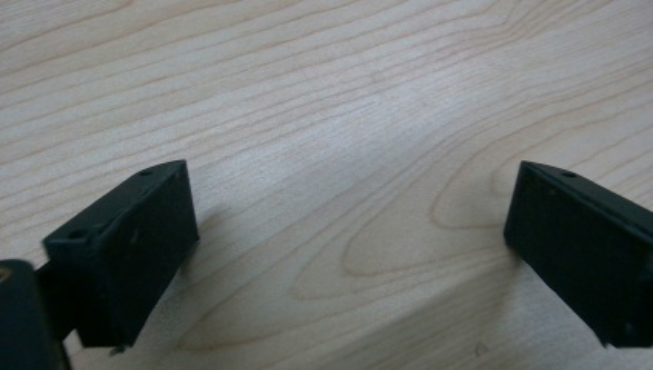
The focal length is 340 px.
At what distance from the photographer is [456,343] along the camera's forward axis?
0.283 feet

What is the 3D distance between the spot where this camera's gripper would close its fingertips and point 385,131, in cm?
2.2

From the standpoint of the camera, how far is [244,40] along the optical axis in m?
0.123

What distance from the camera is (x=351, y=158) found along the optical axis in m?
0.106

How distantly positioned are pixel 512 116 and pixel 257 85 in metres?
0.088

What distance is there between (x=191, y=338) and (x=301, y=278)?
0.032 meters

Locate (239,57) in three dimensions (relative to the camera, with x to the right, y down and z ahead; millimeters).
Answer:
(-31, -46, 120)

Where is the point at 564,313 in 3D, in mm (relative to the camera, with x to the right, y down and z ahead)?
(64, 35, 90)

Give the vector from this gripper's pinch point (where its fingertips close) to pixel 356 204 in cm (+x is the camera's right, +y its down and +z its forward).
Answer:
(-0.1, 0.4, -1.2)

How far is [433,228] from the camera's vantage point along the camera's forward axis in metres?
0.098

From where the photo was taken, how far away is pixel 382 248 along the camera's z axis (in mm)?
95

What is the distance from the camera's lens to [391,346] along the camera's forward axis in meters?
0.086

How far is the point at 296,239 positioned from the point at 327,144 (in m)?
0.032

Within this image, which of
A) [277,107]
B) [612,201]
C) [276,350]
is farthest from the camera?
[277,107]

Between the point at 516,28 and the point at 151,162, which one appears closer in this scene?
the point at 151,162

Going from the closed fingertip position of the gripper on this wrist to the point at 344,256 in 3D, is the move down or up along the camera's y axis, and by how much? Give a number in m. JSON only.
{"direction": "down", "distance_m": 0.018}

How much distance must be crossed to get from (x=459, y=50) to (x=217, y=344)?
12.6 cm

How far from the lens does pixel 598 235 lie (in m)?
0.062

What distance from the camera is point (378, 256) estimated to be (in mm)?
94

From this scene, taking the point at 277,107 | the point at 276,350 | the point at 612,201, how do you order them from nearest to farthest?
the point at 612,201 < the point at 276,350 < the point at 277,107

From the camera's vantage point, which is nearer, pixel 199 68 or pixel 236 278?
pixel 236 278

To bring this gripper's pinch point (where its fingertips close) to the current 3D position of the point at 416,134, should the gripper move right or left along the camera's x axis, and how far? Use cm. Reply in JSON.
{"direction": "right", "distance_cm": 2.0}

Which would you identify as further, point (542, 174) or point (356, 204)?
point (356, 204)

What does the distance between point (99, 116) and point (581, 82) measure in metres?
0.168

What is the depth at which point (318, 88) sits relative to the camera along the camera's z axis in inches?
4.55

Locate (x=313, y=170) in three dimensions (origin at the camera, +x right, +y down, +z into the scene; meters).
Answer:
(-0.004, -0.005, 0.104)

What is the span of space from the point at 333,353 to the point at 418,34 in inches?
4.47
